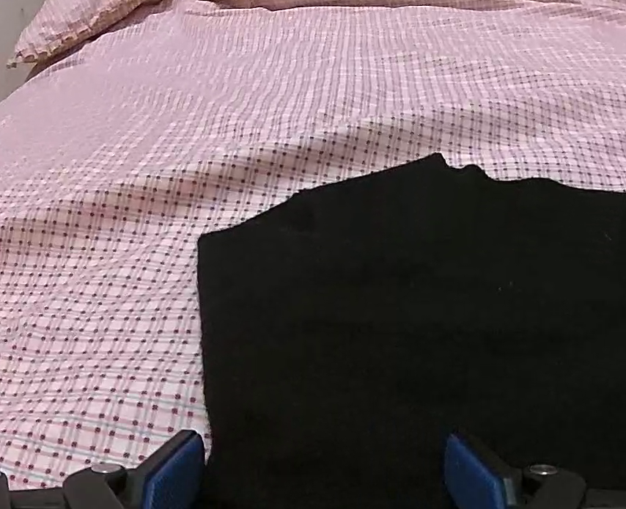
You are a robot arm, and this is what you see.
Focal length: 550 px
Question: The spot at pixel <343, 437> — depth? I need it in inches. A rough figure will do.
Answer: 6 in

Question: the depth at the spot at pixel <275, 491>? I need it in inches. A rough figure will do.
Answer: 5 in

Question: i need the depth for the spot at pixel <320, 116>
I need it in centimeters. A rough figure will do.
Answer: 38 cm

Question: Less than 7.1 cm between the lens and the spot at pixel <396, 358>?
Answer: no

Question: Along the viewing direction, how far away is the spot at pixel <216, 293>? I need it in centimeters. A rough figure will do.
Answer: 22 cm

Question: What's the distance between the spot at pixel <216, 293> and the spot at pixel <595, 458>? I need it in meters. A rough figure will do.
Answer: 0.15 m

